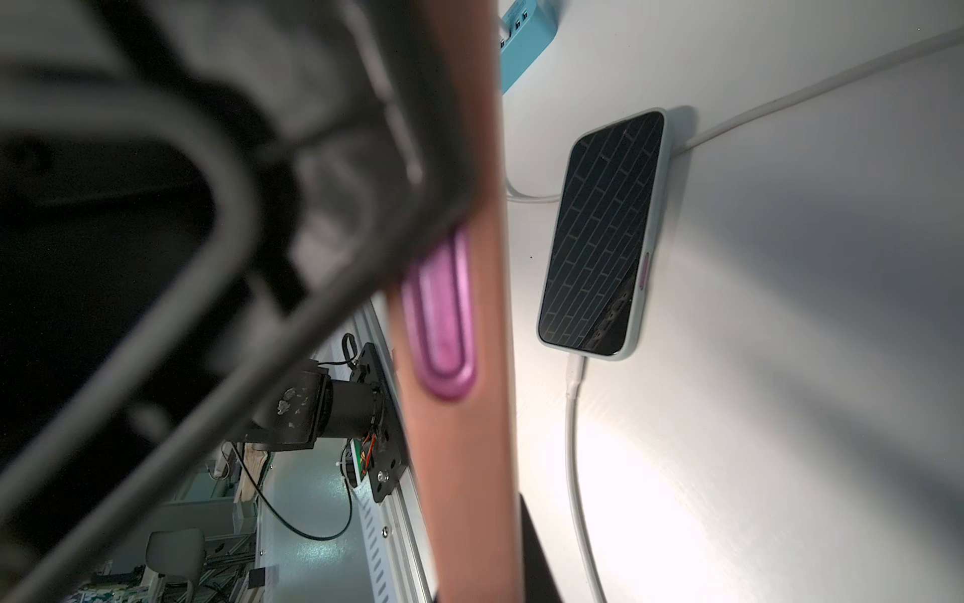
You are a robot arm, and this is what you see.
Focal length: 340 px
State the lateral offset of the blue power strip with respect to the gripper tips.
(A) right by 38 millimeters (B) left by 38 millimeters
A
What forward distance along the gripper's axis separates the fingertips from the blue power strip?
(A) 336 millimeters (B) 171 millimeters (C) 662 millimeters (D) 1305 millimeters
A
